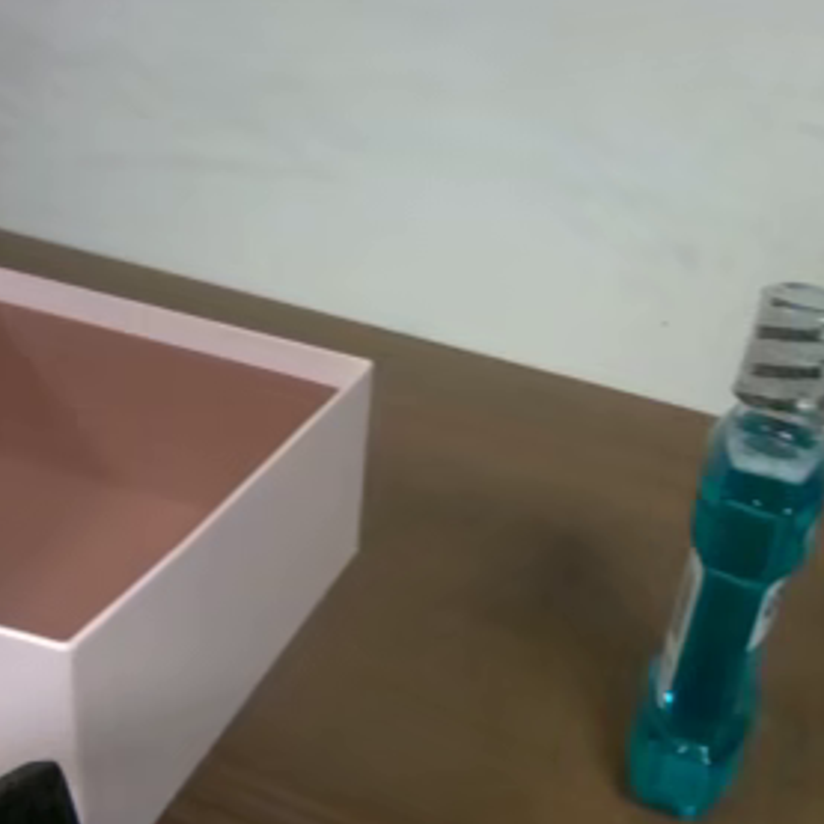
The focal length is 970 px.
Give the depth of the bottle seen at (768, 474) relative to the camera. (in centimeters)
26.5 cm
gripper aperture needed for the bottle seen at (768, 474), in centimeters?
3.2 cm
